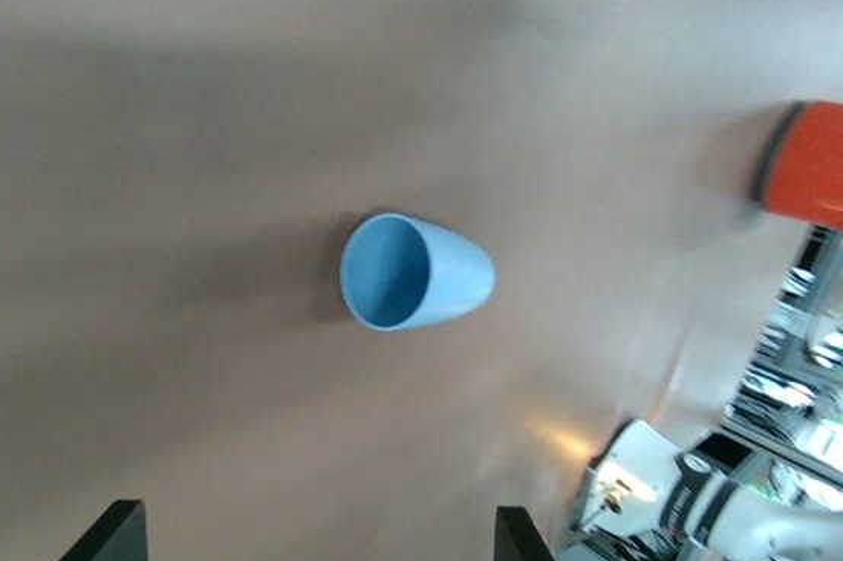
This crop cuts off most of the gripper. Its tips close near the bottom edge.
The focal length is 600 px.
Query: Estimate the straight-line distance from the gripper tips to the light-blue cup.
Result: Distance from the fingertips to the light-blue cup: 12.5 inches.
